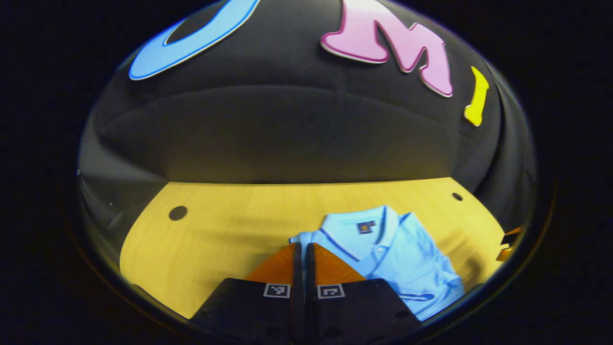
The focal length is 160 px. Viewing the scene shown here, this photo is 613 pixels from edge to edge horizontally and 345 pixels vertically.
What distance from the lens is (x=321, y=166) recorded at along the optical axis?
0.305 metres

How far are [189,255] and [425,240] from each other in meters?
0.445

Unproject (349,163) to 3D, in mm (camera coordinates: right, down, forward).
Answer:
(91, -27, 305)

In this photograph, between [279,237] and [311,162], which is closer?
[279,237]

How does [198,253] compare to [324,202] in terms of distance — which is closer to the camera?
[198,253]

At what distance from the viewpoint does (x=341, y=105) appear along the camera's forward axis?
0.698ft

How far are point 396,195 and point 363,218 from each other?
0.416ft

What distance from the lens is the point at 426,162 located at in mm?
326

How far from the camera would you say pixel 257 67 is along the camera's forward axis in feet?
0.504

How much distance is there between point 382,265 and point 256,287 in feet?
0.708

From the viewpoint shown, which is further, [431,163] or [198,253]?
[431,163]

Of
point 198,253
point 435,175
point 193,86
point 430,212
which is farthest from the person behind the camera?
point 435,175

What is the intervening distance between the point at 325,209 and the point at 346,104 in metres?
0.228

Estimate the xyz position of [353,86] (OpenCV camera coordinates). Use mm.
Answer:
(72, -154, 189)

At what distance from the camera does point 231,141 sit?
238 millimetres

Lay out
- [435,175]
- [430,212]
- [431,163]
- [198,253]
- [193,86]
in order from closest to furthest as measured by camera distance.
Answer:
[193,86] < [198,253] < [430,212] < [431,163] < [435,175]

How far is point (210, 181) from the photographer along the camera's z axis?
310mm

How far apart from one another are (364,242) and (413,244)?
0.335 ft

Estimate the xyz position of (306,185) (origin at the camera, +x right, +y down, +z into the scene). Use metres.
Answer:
(0.002, 0.028, 0.366)

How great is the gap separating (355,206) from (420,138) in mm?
237

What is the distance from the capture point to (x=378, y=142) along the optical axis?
0.890ft

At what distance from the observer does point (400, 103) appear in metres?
0.211

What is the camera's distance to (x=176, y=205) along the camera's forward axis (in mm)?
275
